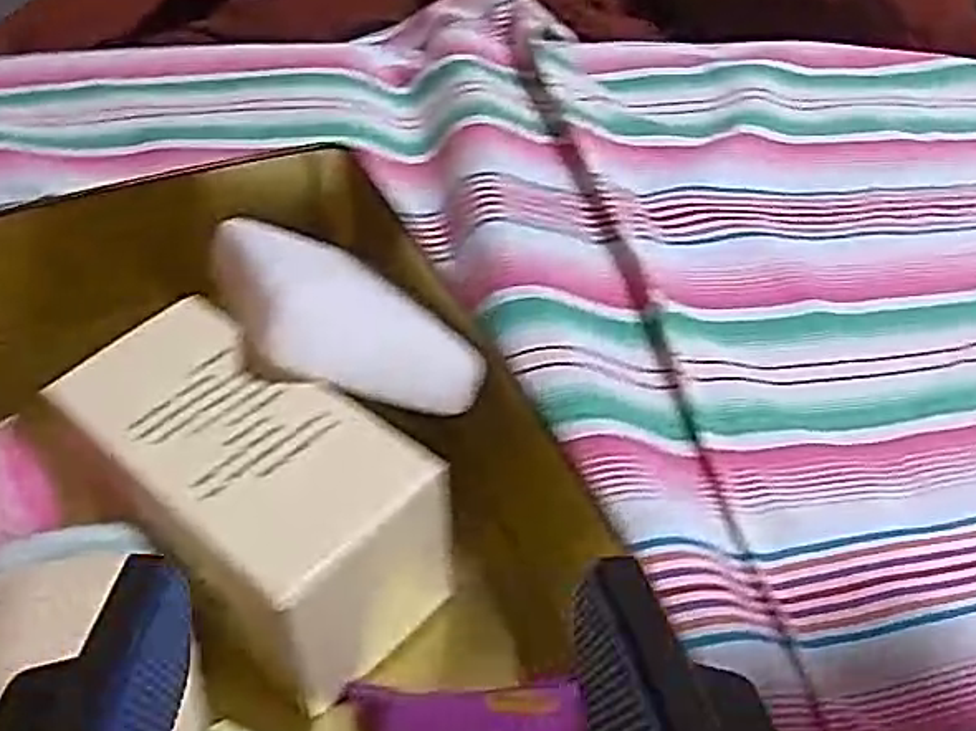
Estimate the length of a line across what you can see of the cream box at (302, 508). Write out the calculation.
Actual size ≈ 10.6 cm
Edges: (139, 326), (413, 631)
Apparent size = sqrt((413 - 139)^2 + (631 - 326)^2) = 410 px
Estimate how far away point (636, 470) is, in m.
0.280
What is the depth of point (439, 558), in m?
0.242
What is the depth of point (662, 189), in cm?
40.8
